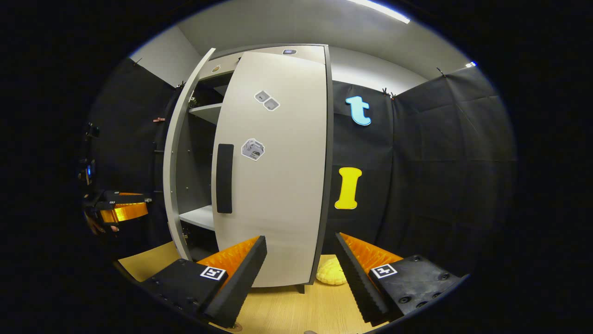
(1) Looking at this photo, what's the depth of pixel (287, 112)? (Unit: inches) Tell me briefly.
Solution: In this image, the depth of pixel (287, 112) is roughly 12.5 inches.
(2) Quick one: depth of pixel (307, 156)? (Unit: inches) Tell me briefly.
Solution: Measured from the camera, pixel (307, 156) is 12.8 inches away.
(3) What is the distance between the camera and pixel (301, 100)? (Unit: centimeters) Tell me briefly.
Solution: The estimated depth of pixel (301, 100) from the camera is 32.3 centimeters.
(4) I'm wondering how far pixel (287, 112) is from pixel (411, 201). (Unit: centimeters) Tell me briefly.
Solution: The real-world distance between pixel (411, 201) and pixel (287, 112) is approximately 95.0 centimeters.
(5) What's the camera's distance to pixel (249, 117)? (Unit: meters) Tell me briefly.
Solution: Pixel (249, 117) is at a depth of 0.307 meters.
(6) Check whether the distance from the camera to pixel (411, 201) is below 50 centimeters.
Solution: no
